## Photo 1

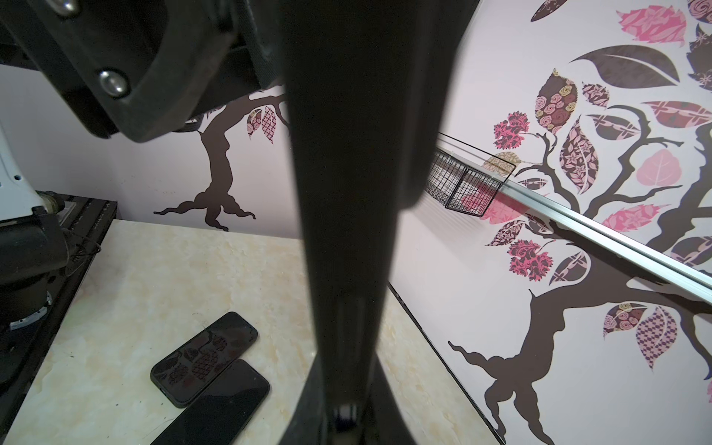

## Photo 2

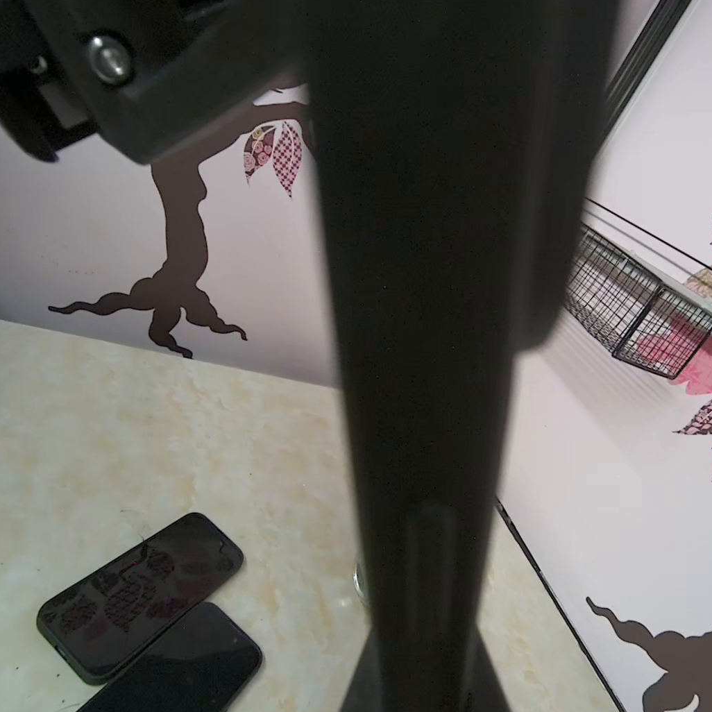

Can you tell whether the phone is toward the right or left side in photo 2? left
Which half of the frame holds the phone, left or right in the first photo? left
